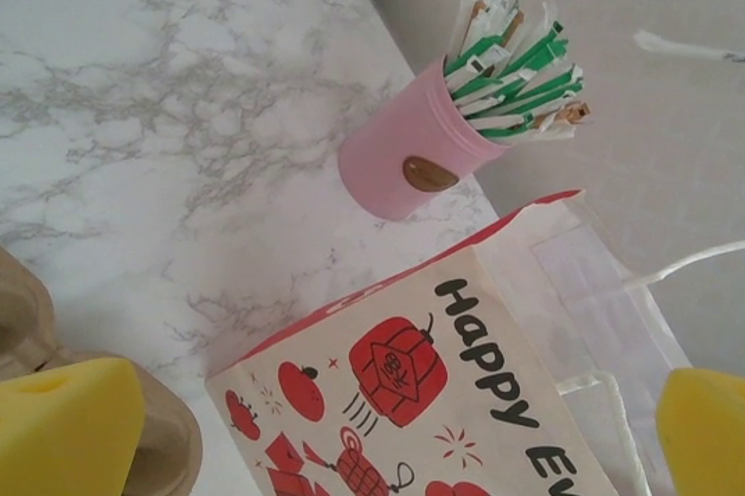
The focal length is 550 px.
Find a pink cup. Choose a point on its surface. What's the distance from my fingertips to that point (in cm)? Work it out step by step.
Where the fingertips would meet: at (401, 392), depth ≈ 9.5 cm
Pink cup: at (417, 147), depth ≈ 48.3 cm
Ahead = object depth - fingertip depth = 48.3 - 9.5 = 38.8 cm
Right of the fingertips ≈ 1.9 cm
Down from the fingertips ≈ -9.6 cm
Straight-line distance = √(ahead² + right² + down²) = √(38.8² + 1.9² + (-9.6)²) = 40.0 cm
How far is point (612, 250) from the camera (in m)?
0.29
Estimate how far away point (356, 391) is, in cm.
27.4
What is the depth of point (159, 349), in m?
0.37
